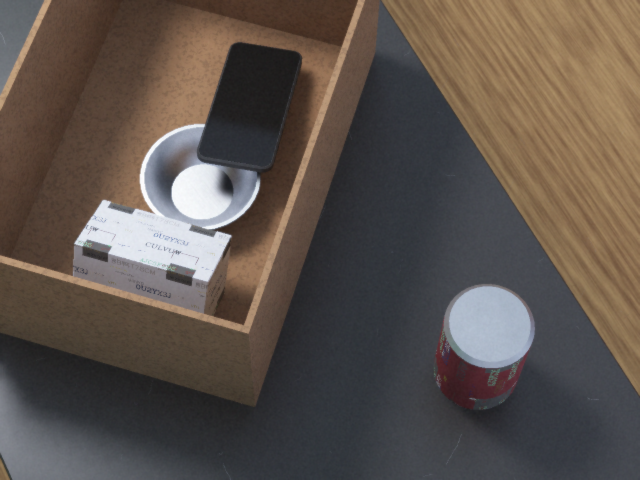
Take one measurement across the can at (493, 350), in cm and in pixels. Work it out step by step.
Physical size ≈ 7.1 cm
Opposite edges: (441, 333), (524, 361)
Size in pixels = √((524 - 441)² + (361 - 333)²) = 88 px
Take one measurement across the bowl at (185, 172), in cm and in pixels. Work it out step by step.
Physical size ≈ 10.3 cm
Opposite edges: (153, 145), (237, 218)
Size in pixels = √((237 - 153)² + (218 - 145)²) = 111 px
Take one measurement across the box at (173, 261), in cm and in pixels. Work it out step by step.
Physical size ≈ 13.2 cm
Opposite edges: (80, 235), (226, 277)
Size in pixels = √((226 - 80)² + (277 - 235)²) = 152 px
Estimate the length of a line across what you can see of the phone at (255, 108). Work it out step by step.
Physical size ≈ 7.0 cm
Opposite edges: (214, 97), (286, 117)
Size in pixels = √((286 - 214)² + (117 - 97)²) = 75 px
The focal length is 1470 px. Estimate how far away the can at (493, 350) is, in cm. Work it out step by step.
Distance = focal length × physical size / size in pixels = 1470 × 7.1 / 88 = 118.6 cm
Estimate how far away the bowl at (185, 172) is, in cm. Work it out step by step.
Distance = focal length × physical size / size in pixels = 1470 × 10.3 / 111 = 136.4 cm
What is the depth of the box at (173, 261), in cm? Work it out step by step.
Distance = focal length × physical size / size in pixels = 1470 × 13.2 / 152 = 127.7 cm
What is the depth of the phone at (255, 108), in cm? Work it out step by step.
Distance = focal length × physical size / size in pixels = 1470 × 7.0 / 75 = 137.2 cm
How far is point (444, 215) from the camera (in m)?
1.35
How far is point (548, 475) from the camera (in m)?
1.25
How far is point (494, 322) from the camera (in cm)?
119.0
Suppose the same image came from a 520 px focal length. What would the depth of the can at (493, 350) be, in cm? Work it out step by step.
Distance = focal length × physical size / size in pixels = 520 × 7.1 / 88 = 42.0 cm
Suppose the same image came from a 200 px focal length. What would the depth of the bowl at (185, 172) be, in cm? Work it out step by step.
Distance = focal length × physical size / size in pixels = 200 × 10.3 / 111 = 18.6 cm
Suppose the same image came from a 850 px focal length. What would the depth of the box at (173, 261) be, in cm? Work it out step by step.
Distance = focal length × physical size / size in pixels = 850 × 13.2 / 152 = 73.8 cm
